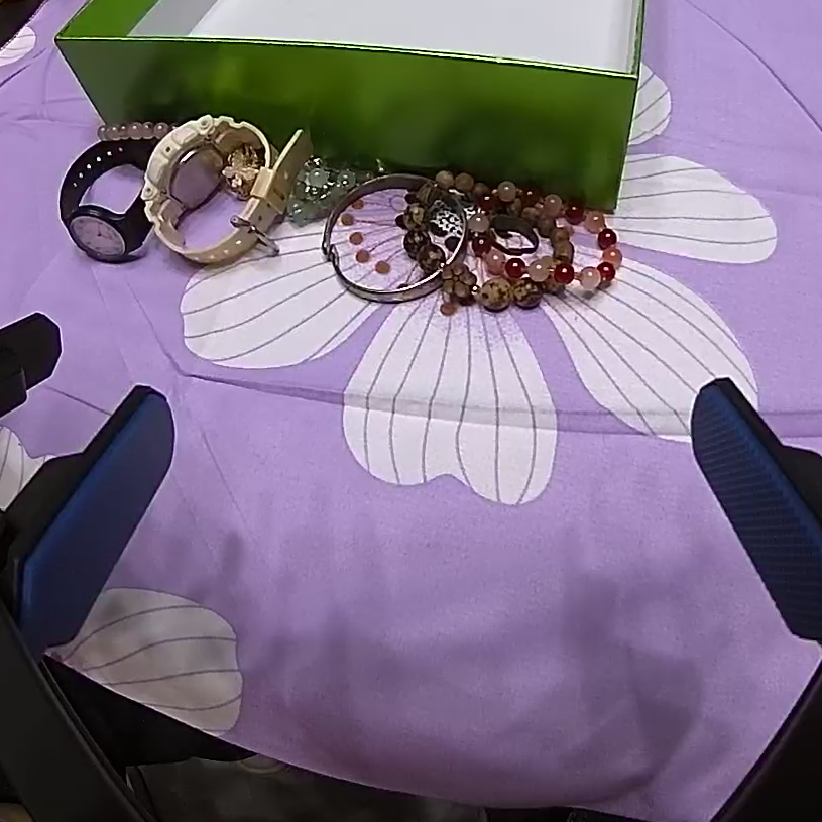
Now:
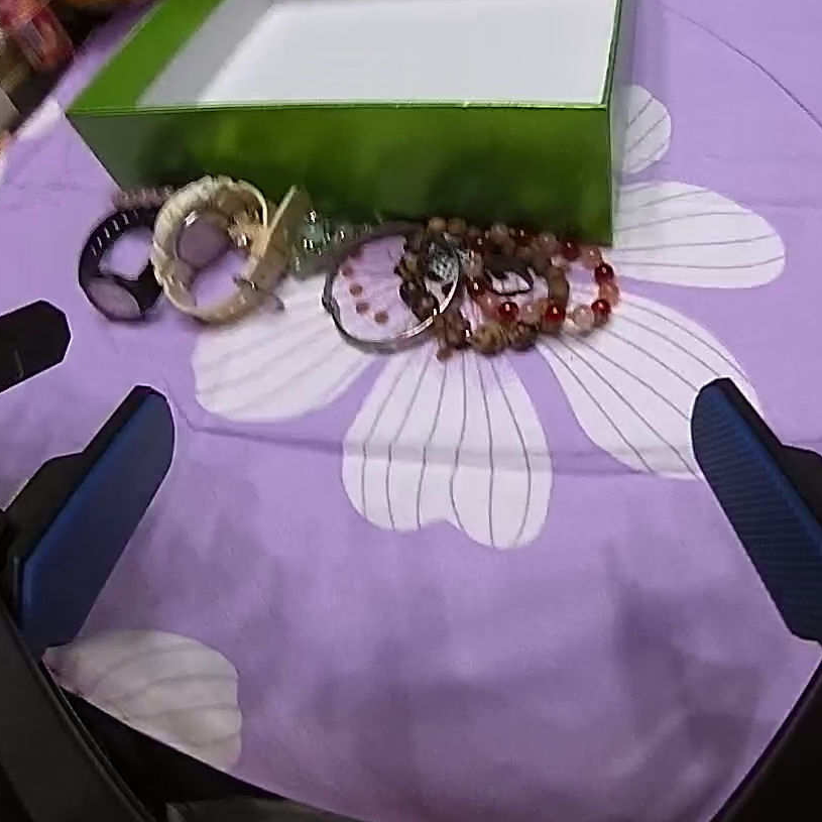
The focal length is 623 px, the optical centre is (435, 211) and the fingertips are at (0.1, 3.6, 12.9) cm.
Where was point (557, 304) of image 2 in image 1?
[565, 264]
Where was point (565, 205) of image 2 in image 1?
[571, 169]
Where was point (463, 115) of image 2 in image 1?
[482, 70]
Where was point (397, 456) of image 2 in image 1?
[401, 409]
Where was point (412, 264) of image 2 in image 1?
[417, 216]
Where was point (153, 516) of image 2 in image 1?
[152, 503]
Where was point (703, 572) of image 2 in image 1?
[702, 538]
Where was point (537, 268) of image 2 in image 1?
[541, 229]
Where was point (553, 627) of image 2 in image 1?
[559, 587]
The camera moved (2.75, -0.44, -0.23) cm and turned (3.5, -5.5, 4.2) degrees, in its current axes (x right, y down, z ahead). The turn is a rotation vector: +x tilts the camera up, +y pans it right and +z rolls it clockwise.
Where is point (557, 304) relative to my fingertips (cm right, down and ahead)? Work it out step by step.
Match in image 1: (565, 264)
Lens distortion: small
With the camera's turn undone = (565, 264) rotated by (-3.5, 5.5, -4.2) degrees = (635, 292)
Disparity in x = 635 - 557 = 78 px
Pixels from centre = 635 - 435 = 200 px
Depth = (focal length * move right - pixels from centre * move ahead) / disparity = (623 * 2.75 - 200 * (-0.23)) / 78 = (1713.25 - (-46)) / 78 = 1759.25 / 78 = 22.6 cm
Right of the camera = (x - centre x) * depth / focal length = (557 - 435) * 22.6 / 623 = 4.4 cm
Down from the camera = (y - centre y) * depth / focal length = (304 - 211) * 22.6 / 623 = 3.4 cm
Offset = (right, down, depth) - fingertips = (4.4, 3.4, 22.6) - (0.1, 3.6, 12.9) = (4.3, -0.2, 9.7) cm
Is that point where the fingertips would close? no
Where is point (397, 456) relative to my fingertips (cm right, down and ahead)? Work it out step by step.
Match in image 1: (401, 409)
Lens distortion: small
With the camera's turn undone = (401, 409) rotated by (-3.5, 5.5, -4.2) degrees = (477, 452)
Disparity in x = 477 - 397 = 80 px
Pixels from centre = 477 - 435 = 42 px
Depth = (focal length * move right - pixels from centre * move ahead) / disparity = (623 * 2.75 - 42 * (-0.23)) / 80 = (1713.25 - (-9.66)) / 80 = 1722.91 / 80 = 21.5 cm
Right of the camera ≈ -1.4 cm
Down from the camera ≈ 9.0 cm
Offset = (right, down, depth) - fingertips = (-1.4, 9.0, 21.5) - (0.1, 3.6, 12.9) = (-1.5, 5.4, 8.6) cm
Is that point where the fingertips would close? no
